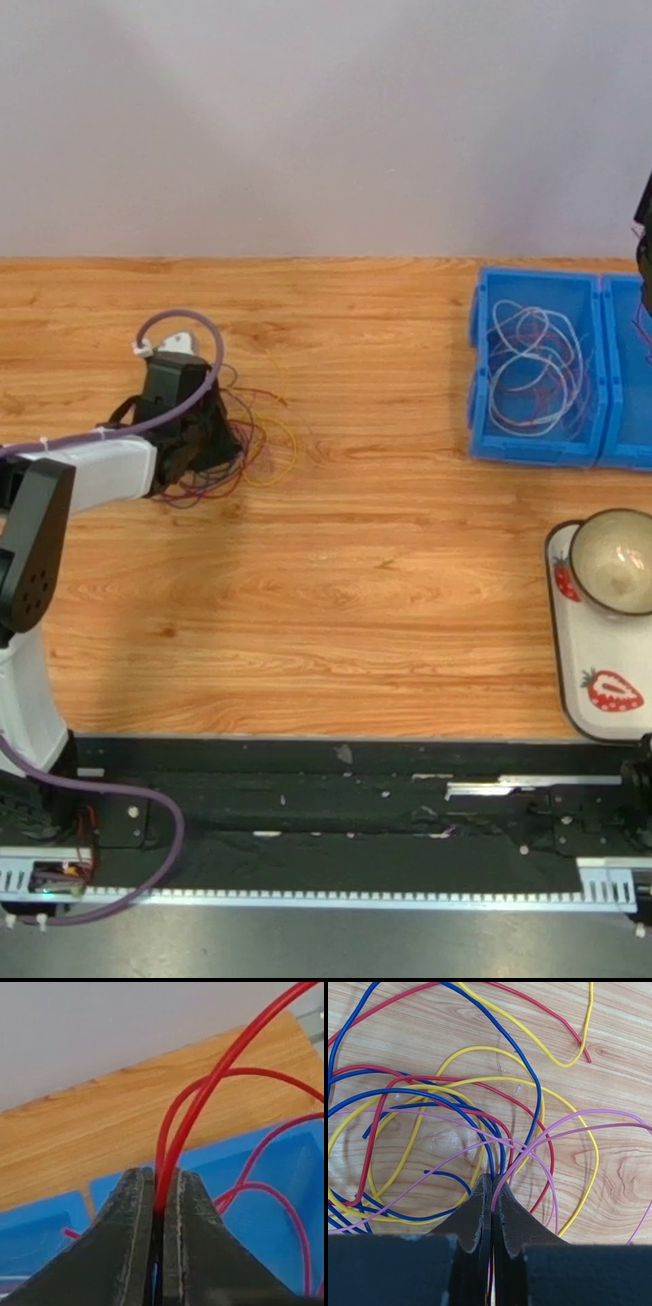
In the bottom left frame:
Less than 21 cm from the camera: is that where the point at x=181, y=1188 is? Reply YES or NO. YES
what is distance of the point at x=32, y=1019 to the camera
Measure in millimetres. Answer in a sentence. The depth of the point at x=32, y=1019 is 501 mm.
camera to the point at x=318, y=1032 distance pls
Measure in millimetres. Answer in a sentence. The distance between the lens and the point at x=318, y=1032 is 639 mm.
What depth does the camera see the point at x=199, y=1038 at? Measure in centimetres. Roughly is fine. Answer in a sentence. The camera sees the point at x=199, y=1038 at a depth of 61 cm.
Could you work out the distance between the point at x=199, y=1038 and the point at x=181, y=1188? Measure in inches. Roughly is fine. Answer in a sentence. The point at x=181, y=1188 lies at a distance from the point at x=199, y=1038 of about 19 in.
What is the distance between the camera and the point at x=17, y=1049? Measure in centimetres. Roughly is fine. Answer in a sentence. The z-distance from the camera to the point at x=17, y=1049 is 52 cm.
